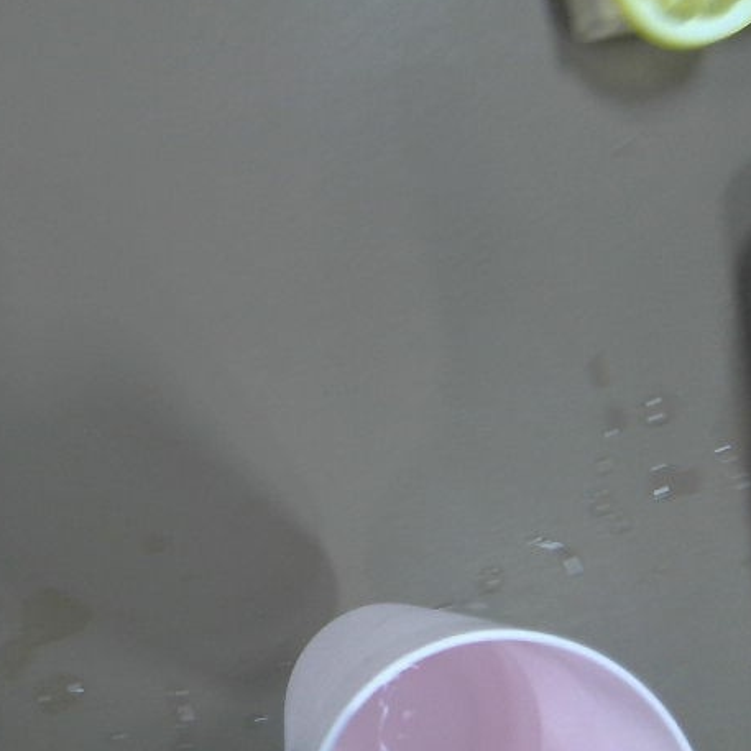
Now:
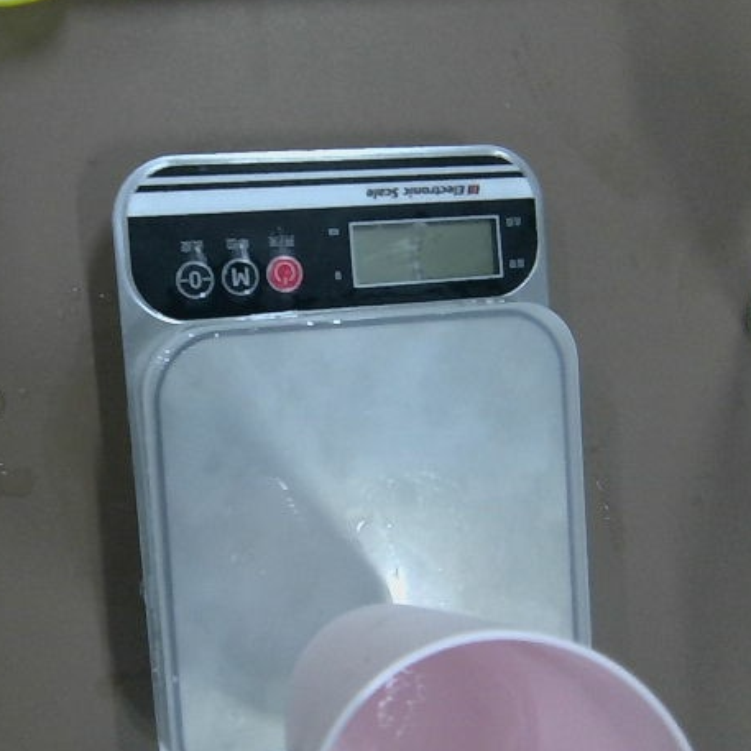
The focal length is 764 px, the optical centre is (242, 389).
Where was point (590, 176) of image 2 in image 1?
out of view
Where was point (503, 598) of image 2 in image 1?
out of view
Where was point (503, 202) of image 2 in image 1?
out of view
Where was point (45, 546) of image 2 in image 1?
[714, 541]
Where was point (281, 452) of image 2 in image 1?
out of view
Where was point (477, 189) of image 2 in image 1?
out of view
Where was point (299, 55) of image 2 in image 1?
out of view
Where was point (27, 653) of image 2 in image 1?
[704, 642]
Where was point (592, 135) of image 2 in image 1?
out of view
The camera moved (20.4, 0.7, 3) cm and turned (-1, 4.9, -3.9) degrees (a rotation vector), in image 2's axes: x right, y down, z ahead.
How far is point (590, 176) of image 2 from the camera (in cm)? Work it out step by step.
Match in image 1: out of view, so can't triangulate
Depth by eye ≈ 29.3 cm
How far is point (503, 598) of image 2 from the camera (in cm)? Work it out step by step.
Match in image 1: out of view, so can't triangulate
Depth by eye ≈ 24.9 cm
